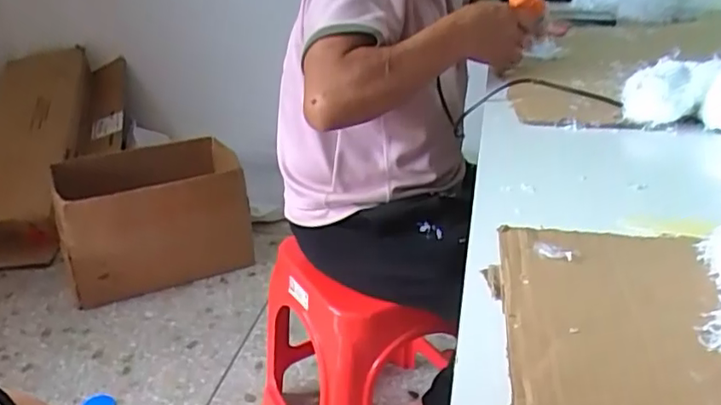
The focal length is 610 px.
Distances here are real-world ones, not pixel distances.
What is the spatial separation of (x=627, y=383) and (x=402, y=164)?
635 mm

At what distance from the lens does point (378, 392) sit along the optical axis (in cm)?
141.2

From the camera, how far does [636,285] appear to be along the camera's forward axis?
406 millimetres

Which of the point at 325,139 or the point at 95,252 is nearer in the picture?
the point at 325,139

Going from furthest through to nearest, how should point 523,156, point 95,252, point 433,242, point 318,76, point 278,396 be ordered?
point 95,252 → point 278,396 → point 433,242 → point 318,76 → point 523,156

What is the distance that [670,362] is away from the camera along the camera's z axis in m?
0.34

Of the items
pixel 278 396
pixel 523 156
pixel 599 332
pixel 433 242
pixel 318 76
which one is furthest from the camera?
pixel 278 396

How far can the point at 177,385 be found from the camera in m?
1.42

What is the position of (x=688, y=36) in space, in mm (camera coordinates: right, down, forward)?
(624, -318, 1202)

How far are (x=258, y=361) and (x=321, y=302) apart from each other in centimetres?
59.2

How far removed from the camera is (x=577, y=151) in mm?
712

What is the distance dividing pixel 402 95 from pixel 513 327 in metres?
0.44

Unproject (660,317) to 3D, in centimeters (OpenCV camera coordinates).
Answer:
(18.0, 6.9, 37.5)

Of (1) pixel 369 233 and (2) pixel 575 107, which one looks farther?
(1) pixel 369 233

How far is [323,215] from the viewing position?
0.93 metres

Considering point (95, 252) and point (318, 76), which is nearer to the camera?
point (318, 76)

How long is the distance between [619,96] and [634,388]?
0.55 meters

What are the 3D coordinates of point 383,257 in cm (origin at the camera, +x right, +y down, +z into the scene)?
(3.2, 7.8, 87.4)

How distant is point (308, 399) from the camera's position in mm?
1408

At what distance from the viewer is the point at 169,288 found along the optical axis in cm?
177.5

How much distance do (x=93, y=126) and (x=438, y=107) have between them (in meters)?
1.88

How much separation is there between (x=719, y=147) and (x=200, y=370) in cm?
119.6

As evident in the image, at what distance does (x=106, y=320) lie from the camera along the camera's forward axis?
5.339 feet
